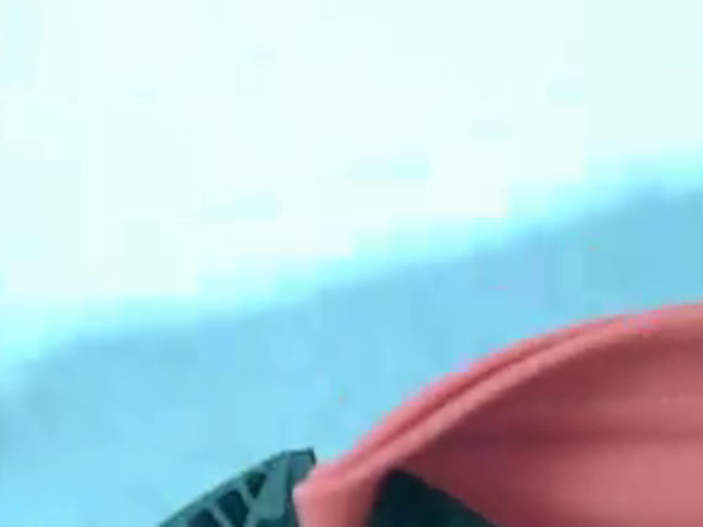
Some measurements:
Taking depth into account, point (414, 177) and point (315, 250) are 7.8 centimetres apart.
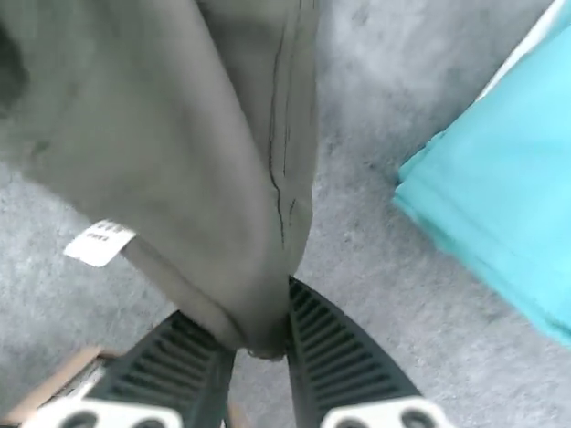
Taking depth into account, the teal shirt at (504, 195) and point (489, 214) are 1.1 centimetres apart.
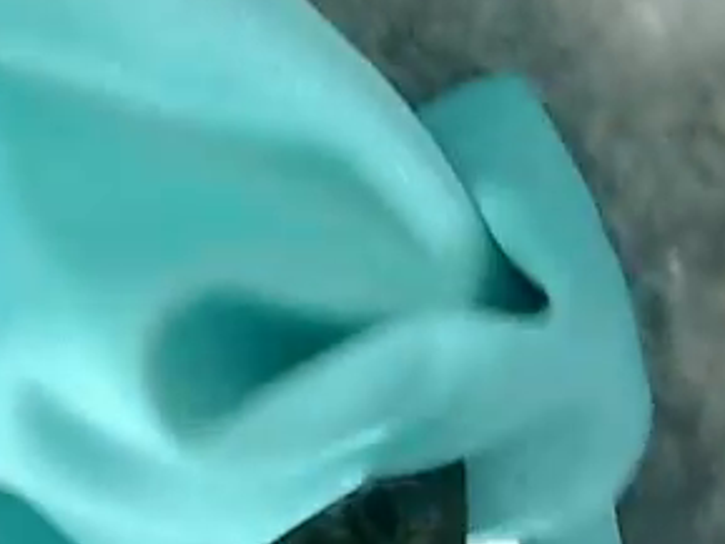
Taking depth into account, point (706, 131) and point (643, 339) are 3.4 centimetres apart.
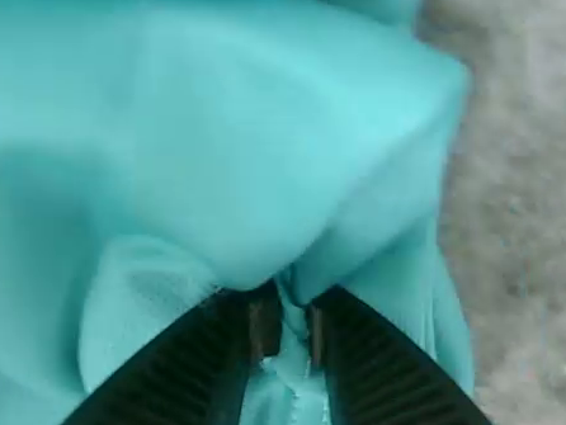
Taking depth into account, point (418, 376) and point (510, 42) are 6.0 centimetres apart.
